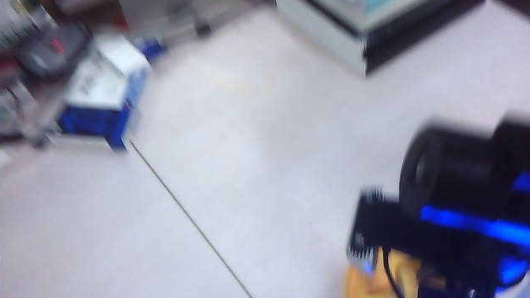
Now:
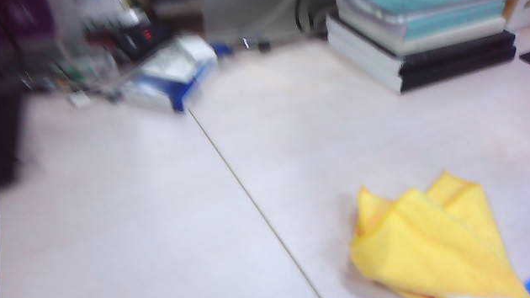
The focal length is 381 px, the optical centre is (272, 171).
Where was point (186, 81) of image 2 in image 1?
[120, 107]
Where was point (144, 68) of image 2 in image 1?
[66, 96]
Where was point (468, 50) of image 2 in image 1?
[436, 8]
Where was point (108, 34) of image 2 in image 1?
[8, 54]
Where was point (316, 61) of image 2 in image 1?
[267, 40]
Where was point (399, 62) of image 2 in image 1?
[362, 44]
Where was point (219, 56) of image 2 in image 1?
[153, 60]
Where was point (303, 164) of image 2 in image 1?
[271, 202]
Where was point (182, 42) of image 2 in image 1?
[104, 51]
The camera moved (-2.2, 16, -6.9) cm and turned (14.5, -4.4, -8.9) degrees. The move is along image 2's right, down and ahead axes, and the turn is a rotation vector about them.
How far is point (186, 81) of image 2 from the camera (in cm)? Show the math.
Same point in image 1: (120, 107)
Lens distortion: small
With the camera's turn undone = (120, 107) rotated by (-14.5, 4.4, 8.9) degrees = (159, 185)
Disparity in y = 185 - 81 = 104 px
Pixels from centre = 185 - 171 = 14 px
Depth = (focal length * move down - pixels from centre * move ahead) / disparity = (381 * 16 - 14 * (-6.9)) / 104 = (6096 - (-96.6)) / 104 = 6192.6 / 104 = 59.5 cm
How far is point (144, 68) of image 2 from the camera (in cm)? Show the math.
Same point in image 1: (66, 96)
Lens distortion: small
With the camera's turn undone = (66, 96) rotated by (-14.5, 4.4, 8.9) degrees = (113, 167)
Disparity in y = 167 - 68 = 99 px
Pixels from centre = 167 - 171 = -4 px
Depth = (focal length * move down - pixels from centre * move ahead) / disparity = (381 * 16 - (-4) * (-6.9)) / 99 = (6096 - 27.6) / 99 = 6068.4 / 99 = 61.3 cm
